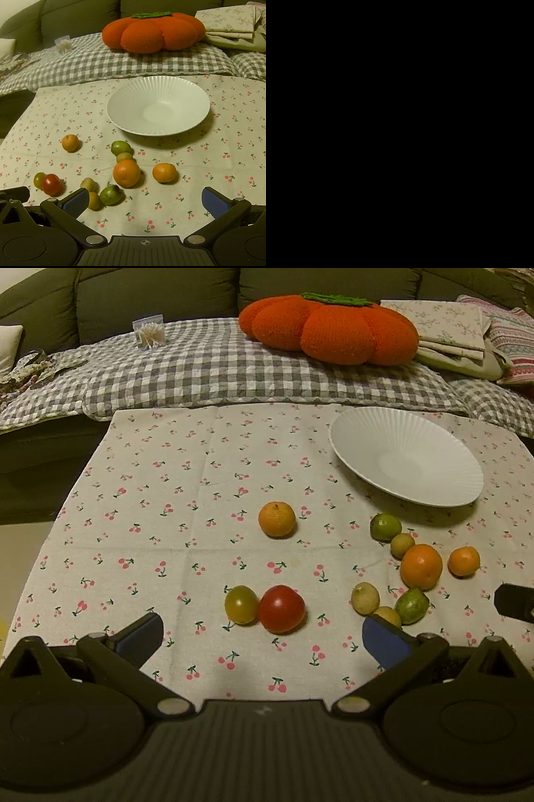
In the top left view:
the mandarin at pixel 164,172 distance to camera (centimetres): 25
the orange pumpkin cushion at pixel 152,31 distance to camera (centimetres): 42
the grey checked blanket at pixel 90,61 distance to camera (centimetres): 50
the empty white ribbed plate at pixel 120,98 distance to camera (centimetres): 38
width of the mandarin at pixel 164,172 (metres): 0.04
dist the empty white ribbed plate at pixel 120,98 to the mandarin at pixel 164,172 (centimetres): 21
